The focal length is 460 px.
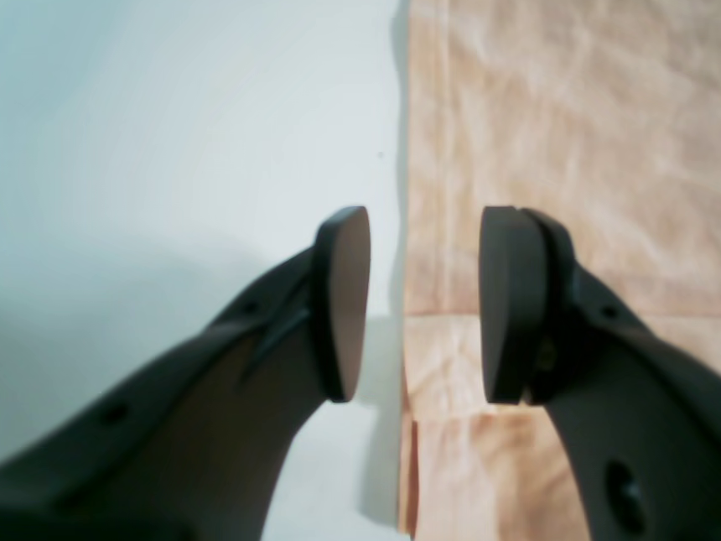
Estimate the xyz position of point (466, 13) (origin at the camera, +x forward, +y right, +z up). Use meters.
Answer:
(0.220, 0.053, 0.128)

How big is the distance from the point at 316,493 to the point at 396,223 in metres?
0.126

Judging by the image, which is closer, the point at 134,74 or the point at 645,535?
the point at 645,535

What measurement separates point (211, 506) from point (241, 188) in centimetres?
19.6

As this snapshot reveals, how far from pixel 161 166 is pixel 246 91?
0.202 feet

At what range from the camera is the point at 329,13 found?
0.250 meters

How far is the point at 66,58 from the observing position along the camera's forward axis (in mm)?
307

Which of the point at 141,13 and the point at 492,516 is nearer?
the point at 492,516

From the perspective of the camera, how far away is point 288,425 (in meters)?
0.092

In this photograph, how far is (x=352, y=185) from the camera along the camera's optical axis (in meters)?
0.227

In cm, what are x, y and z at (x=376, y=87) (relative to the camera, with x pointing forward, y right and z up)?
(23.3, 0.9, 9.3)

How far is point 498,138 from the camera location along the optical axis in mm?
204

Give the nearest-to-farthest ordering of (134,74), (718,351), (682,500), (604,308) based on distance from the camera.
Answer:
(682,500) < (604,308) < (718,351) < (134,74)

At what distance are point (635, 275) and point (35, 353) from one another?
304 millimetres

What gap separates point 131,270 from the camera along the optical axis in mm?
260

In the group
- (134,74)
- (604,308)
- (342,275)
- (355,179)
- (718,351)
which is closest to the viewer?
(604,308)

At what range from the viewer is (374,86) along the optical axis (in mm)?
234

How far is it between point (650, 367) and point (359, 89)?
0.209m

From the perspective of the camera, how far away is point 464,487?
178 mm

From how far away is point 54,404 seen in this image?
261mm

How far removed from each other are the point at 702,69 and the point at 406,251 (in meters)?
0.154

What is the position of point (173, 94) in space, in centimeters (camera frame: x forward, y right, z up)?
(27.3, -10.2, 9.8)

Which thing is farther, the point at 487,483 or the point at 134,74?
the point at 134,74
